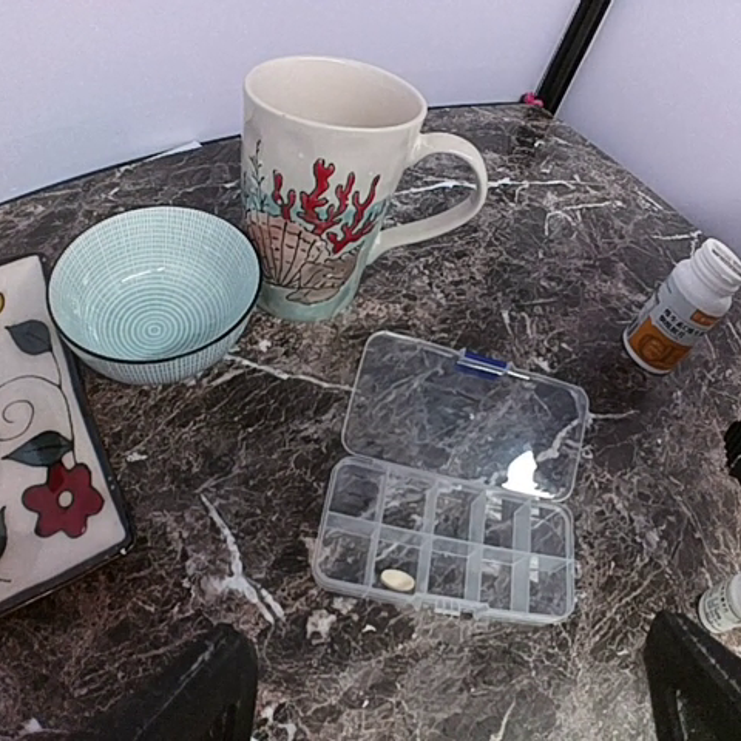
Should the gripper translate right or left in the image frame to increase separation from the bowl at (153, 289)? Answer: right
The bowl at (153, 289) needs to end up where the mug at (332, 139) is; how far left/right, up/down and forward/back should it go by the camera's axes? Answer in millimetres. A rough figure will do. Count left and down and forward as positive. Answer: -114, -54, -55
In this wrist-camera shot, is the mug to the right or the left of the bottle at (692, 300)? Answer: left
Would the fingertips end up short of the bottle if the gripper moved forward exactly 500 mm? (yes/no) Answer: no
